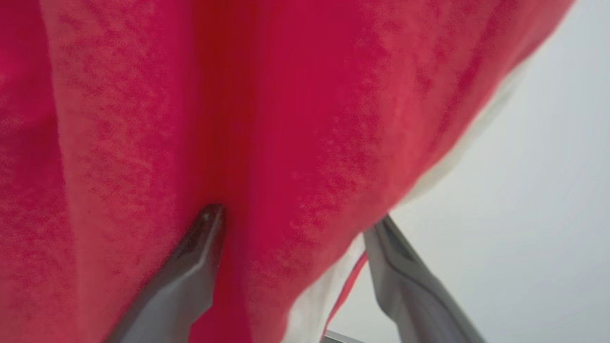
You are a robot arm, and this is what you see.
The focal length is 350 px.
The spot at (x=606, y=3) — depth?
Approx. 419 mm
depth of the spot at (x=496, y=318)
Approx. 581 mm
What's the z-distance of the spot at (x=465, y=201) from the camera?
Approx. 542 mm
From the camera, how far is the spot at (x=535, y=297)?
Approx. 551 mm
